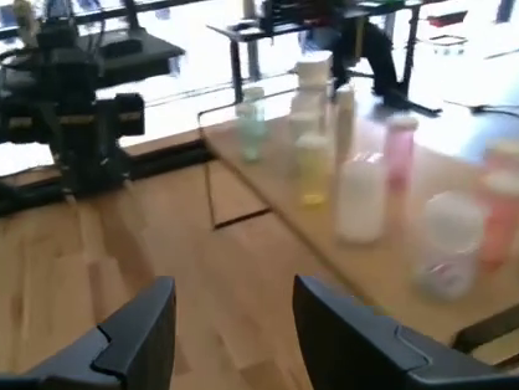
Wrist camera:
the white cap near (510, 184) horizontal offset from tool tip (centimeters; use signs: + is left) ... -17.7
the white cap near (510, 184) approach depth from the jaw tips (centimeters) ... 14.0
